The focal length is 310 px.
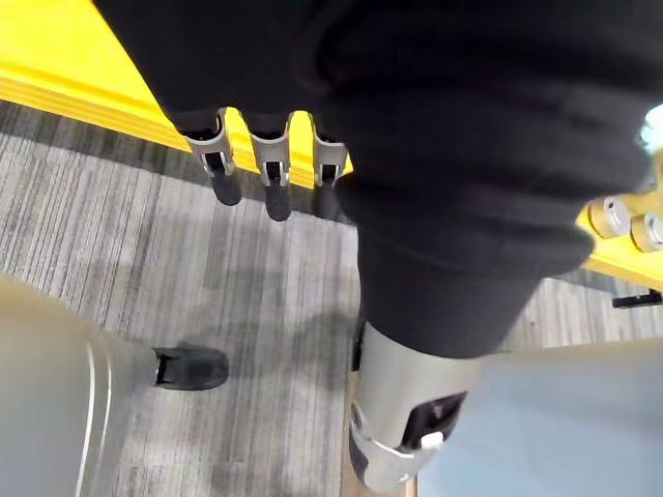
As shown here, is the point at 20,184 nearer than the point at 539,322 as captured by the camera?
Yes

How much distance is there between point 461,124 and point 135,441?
60.3cm

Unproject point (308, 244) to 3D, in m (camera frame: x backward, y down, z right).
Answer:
(-0.644, -0.029, -0.061)

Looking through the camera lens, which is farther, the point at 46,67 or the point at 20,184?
the point at 20,184

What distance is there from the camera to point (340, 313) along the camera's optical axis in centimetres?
63.7

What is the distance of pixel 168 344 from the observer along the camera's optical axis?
0.511m

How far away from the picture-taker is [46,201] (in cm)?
49.1

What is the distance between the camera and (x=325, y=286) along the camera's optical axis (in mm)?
638

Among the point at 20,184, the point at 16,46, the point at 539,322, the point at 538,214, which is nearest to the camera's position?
the point at 538,214

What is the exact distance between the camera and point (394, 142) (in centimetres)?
4.8

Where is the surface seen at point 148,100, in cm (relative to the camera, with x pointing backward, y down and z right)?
(-38.1, -19.0, -22.7)

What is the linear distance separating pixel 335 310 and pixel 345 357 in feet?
0.311

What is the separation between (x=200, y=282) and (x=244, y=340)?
0.419 feet

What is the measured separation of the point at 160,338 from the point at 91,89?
35.3 cm

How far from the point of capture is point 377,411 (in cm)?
6.9

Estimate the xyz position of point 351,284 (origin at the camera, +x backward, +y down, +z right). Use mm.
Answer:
(-663, 54, 29)

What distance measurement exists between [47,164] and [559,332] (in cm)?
121.9

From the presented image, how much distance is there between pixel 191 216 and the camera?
0.567 m

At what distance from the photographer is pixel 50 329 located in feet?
0.343

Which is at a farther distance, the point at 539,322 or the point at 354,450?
the point at 539,322

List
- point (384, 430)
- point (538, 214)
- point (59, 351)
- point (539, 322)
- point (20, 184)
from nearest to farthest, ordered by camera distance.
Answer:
point (538, 214), point (384, 430), point (59, 351), point (20, 184), point (539, 322)

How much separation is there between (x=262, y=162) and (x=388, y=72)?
0.121 m

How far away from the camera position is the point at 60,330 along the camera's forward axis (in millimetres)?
111
